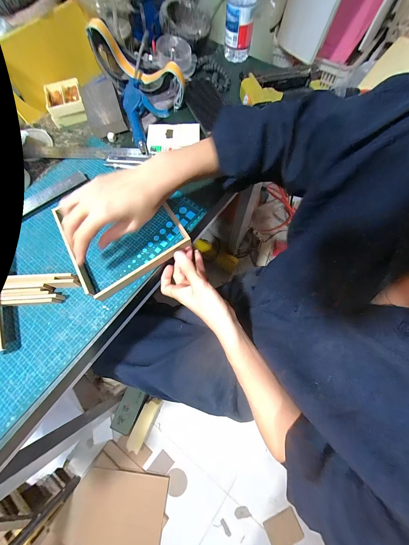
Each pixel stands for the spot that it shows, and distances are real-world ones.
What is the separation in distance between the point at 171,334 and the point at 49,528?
1.056 metres

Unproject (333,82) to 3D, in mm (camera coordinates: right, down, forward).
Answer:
(566, -839, 896)

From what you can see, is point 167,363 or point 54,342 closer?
point 54,342

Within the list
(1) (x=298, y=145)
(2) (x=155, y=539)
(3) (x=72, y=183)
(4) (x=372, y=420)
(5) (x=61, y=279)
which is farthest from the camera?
(2) (x=155, y=539)

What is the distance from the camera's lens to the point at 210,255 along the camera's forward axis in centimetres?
111.1

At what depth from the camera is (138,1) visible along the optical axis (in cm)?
42.2

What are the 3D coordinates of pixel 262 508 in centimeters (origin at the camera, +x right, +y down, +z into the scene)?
(23.4, 95.2, 82.2)

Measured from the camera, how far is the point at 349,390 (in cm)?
19.3

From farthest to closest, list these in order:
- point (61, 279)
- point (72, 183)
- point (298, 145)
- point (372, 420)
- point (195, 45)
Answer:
1. point (195, 45)
2. point (72, 183)
3. point (61, 279)
4. point (298, 145)
5. point (372, 420)

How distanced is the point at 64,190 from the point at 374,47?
141.3 centimetres

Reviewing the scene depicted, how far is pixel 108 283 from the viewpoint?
0.319 meters

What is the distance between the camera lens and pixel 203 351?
0.417 metres

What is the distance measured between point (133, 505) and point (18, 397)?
940 mm

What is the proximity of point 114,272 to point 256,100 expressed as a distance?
0.427 m

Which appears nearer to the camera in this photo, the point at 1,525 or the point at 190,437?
the point at 1,525

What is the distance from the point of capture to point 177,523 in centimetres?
80.3

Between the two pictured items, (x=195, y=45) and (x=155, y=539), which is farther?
(x=155, y=539)

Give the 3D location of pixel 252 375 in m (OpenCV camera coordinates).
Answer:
(0.070, 0.150, 0.296)

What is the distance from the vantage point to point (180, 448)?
0.886 meters

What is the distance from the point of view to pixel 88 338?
0.295m

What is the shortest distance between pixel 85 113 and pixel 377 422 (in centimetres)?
65.2

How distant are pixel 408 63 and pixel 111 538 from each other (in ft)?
7.191

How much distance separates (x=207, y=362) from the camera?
0.410m
